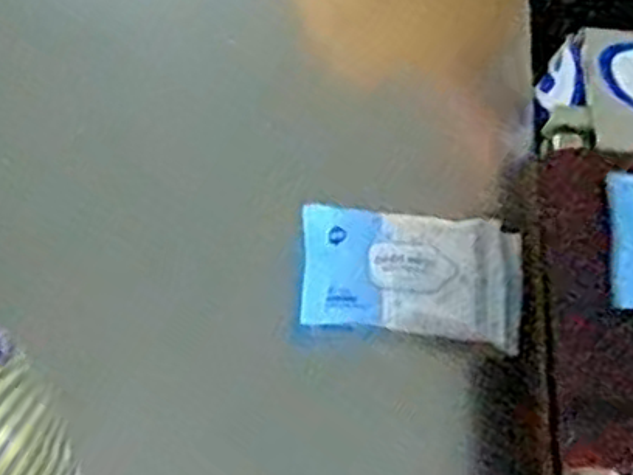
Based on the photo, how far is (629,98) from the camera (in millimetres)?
642

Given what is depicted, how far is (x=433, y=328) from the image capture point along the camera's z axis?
0.595 m

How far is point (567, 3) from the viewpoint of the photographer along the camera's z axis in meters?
0.883

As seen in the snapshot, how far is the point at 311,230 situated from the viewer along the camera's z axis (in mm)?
605

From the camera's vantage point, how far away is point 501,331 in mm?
608

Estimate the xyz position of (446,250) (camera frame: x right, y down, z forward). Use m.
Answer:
(0.083, 0.010, 0.613)

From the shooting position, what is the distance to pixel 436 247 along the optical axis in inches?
24.13

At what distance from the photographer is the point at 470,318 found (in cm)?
60.0

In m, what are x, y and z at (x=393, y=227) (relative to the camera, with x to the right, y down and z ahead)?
(0.049, -0.006, 0.614)

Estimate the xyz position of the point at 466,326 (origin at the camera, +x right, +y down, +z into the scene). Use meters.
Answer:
(0.094, 0.059, 0.597)

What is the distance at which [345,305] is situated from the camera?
59.0cm

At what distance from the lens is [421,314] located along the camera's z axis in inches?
23.40
